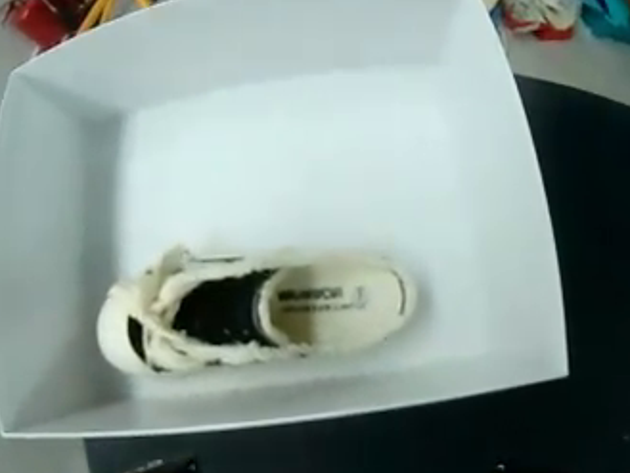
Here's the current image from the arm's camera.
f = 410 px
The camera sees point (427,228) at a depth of 0.345 meters.
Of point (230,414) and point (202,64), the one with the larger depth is point (202,64).
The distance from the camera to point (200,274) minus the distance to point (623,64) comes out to -0.901 meters.
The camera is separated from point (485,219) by 0.298 meters.
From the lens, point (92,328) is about 0.346 meters away.
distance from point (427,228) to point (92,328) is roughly 0.327 meters
